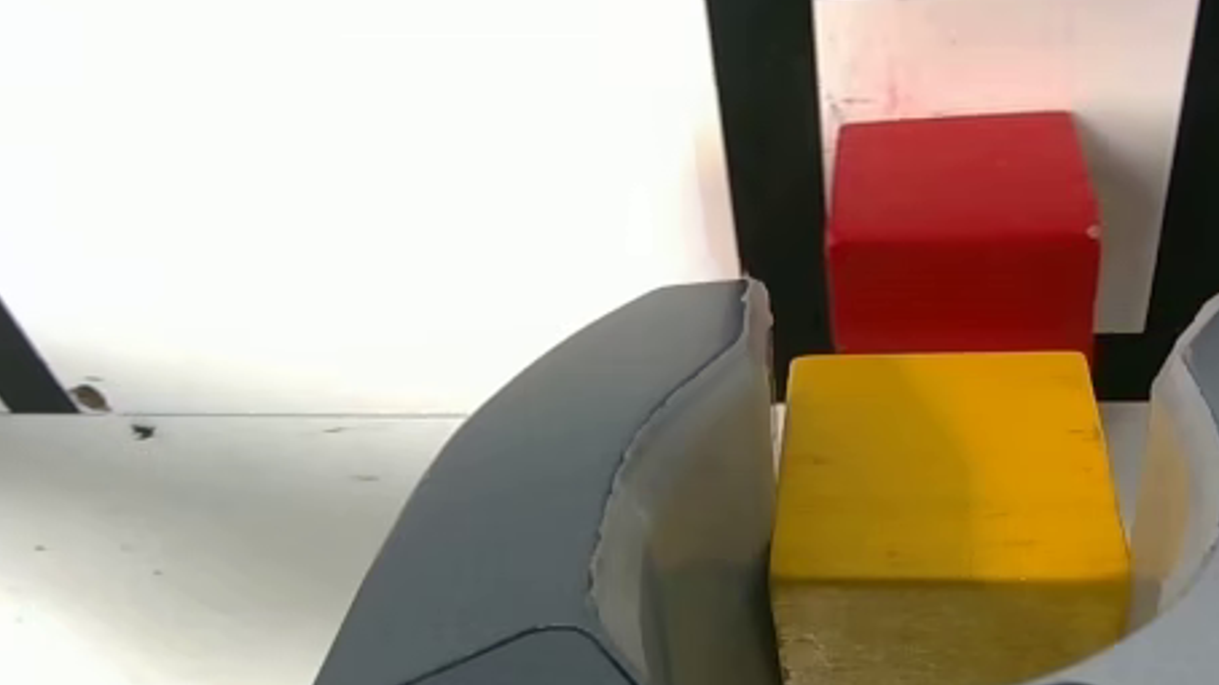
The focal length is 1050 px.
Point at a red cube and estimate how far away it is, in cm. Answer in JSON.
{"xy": [962, 235], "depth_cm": 15.3}
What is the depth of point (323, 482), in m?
0.263
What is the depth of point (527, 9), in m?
0.177
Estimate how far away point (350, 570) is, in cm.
28.5
